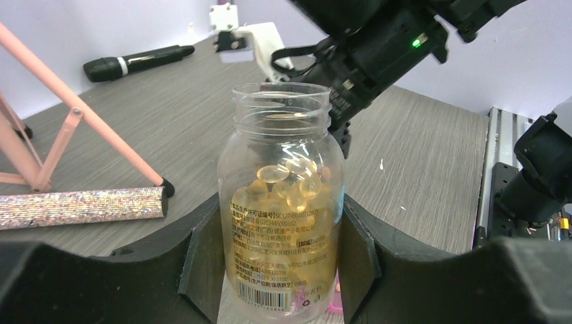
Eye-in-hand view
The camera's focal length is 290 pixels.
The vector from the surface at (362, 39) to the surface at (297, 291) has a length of 18.5cm.
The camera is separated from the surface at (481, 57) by 59.5cm.
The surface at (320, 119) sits 9.6cm from the camera.
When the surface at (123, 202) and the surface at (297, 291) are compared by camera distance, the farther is the surface at (123, 202).
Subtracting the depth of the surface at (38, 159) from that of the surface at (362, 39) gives -14.2cm.
